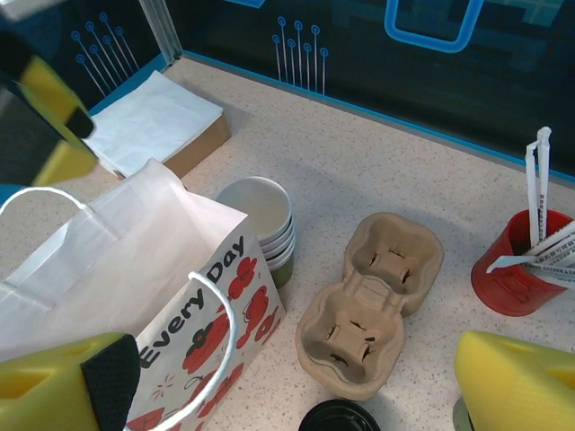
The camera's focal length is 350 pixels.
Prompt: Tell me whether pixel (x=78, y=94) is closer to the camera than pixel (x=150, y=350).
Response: no

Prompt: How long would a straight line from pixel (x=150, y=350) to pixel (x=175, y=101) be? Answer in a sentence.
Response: The distance is about 552 mm.

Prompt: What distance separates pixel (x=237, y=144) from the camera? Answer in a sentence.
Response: I'd say 674 mm.

